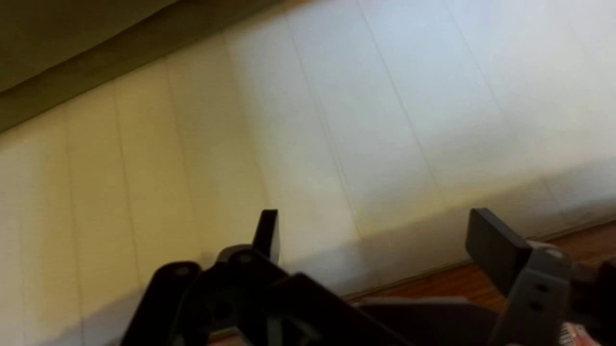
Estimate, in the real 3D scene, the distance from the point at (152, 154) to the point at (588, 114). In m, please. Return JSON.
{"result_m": 0.444}
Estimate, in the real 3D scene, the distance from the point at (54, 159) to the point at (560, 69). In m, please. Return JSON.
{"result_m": 0.580}
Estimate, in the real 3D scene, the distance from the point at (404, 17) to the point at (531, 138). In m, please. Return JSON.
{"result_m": 0.181}
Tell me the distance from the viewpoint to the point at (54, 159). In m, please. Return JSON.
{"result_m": 0.454}
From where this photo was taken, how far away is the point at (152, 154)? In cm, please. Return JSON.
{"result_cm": 41.6}
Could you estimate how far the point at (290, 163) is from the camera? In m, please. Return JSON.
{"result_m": 0.369}
